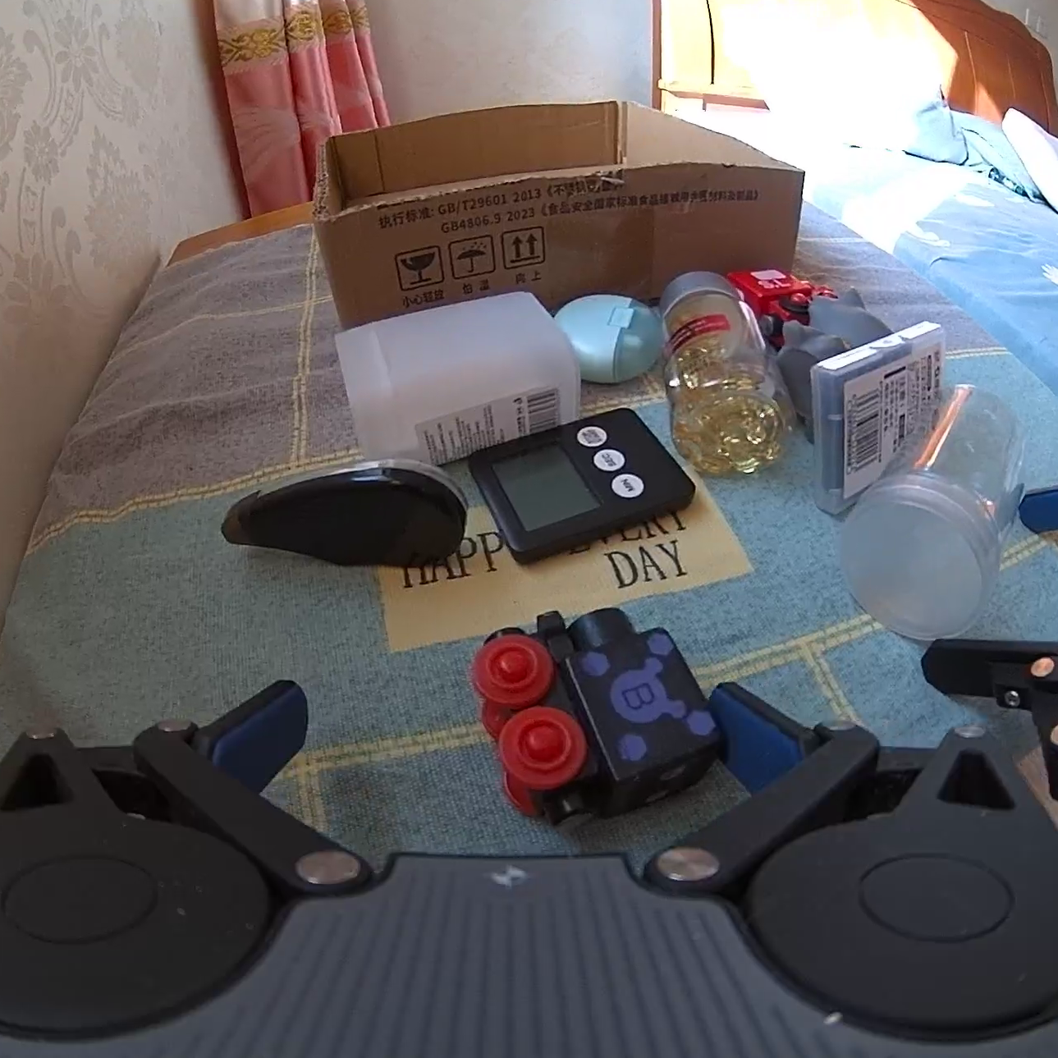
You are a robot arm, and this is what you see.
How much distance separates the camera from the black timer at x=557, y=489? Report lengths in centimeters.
20.9 centimeters
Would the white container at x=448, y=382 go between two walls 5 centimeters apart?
no
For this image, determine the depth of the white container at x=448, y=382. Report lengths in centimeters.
20.5 centimeters
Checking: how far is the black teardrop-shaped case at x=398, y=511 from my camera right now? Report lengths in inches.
7.2 inches
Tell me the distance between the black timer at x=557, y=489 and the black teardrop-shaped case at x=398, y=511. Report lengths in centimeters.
5.7 centimeters
